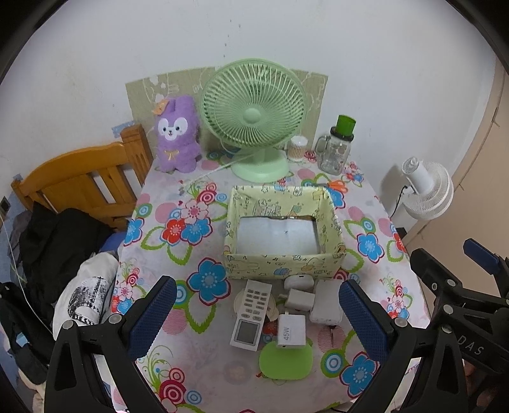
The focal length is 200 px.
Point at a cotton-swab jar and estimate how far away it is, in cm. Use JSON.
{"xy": [297, 149], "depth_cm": 55.7}
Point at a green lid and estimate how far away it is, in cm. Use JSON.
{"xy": [346, 126], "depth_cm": 43.8}
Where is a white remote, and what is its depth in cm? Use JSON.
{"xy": [253, 314], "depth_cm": 29.2}
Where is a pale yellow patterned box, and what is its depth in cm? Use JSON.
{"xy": [280, 264], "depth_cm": 29.4}
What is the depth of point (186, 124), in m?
0.452
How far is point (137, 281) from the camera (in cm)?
33.4
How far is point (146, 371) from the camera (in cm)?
22.9
